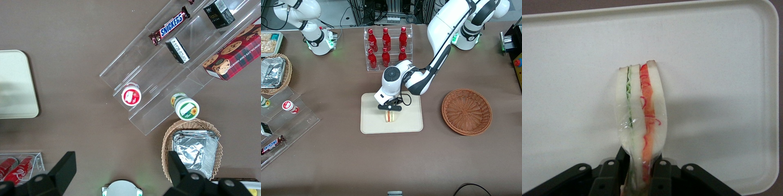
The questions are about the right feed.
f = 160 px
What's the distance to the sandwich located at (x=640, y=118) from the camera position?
13.6cm

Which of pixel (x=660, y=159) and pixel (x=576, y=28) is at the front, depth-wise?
Pixel (x=660, y=159)

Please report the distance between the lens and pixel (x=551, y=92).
19.7cm

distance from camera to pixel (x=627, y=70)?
18.5cm

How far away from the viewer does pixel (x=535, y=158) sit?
20.6cm

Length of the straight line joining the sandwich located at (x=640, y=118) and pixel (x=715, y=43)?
14.5cm

